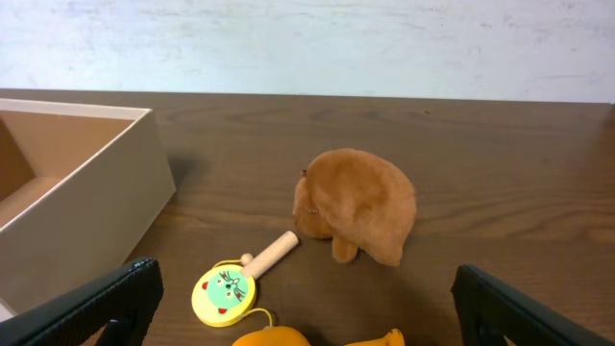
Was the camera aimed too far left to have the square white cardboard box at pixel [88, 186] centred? no
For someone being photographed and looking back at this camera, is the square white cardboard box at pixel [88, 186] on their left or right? right
